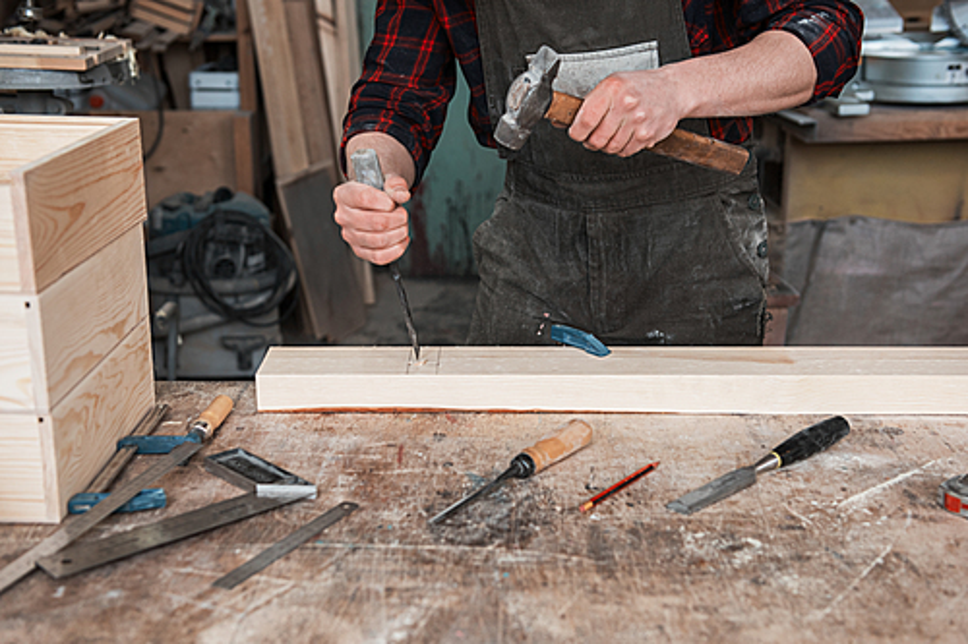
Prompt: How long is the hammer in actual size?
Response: 30 centimetres

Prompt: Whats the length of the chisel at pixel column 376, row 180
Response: 27 centimetres

